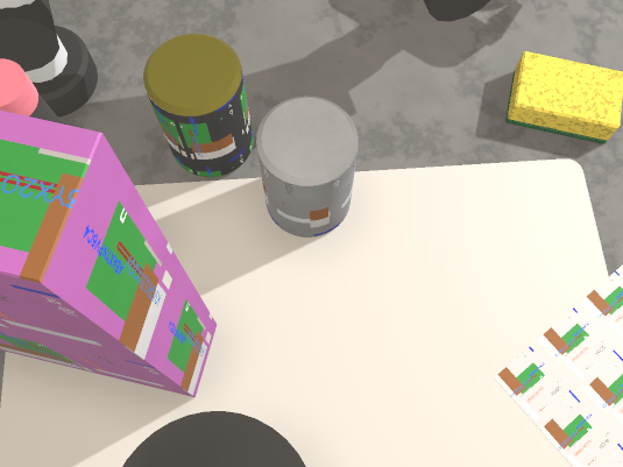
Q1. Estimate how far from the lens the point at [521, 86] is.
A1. 0.575 meters

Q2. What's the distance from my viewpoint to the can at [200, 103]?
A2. 0.478 meters

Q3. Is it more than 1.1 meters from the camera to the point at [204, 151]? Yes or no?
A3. no

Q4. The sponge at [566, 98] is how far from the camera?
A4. 0.571 meters

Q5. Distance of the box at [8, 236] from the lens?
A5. 0.226 meters

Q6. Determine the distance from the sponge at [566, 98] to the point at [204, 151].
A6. 0.321 meters

